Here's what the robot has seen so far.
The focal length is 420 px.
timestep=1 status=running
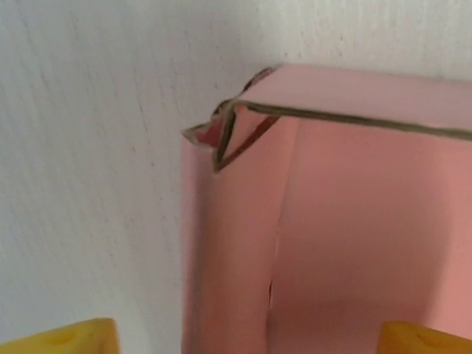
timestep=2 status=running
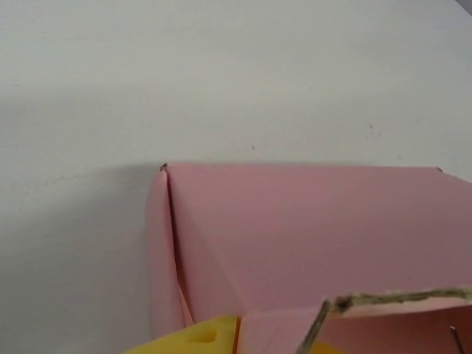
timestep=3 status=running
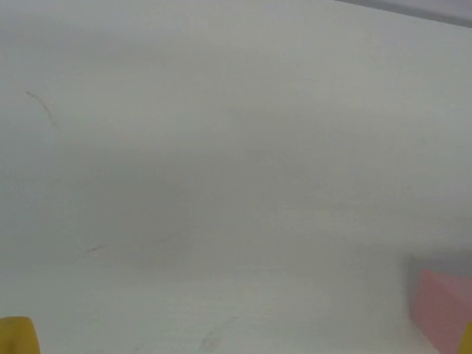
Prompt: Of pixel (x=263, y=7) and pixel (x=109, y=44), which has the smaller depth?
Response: From the camera's viewpoint, the closer of pixel (x=263, y=7) and pixel (x=109, y=44) is pixel (x=109, y=44).

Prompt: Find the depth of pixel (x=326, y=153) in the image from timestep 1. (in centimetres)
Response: The camera sees pixel (x=326, y=153) in the image from timestep 1 at a depth of 8.9 cm.

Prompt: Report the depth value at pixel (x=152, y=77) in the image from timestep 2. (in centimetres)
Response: Seen from the camera, pixel (x=152, y=77) in the image from timestep 2 lies at a depth of 25.6 cm.

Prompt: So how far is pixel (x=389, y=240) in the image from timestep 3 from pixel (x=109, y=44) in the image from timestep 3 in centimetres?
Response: The distance from pixel (x=389, y=240) in the image from timestep 3 to pixel (x=109, y=44) in the image from timestep 3 is 29.9 cm.

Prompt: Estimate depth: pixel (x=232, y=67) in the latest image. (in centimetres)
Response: The camera is separated from pixel (x=232, y=67) in the latest image by 40.2 cm.

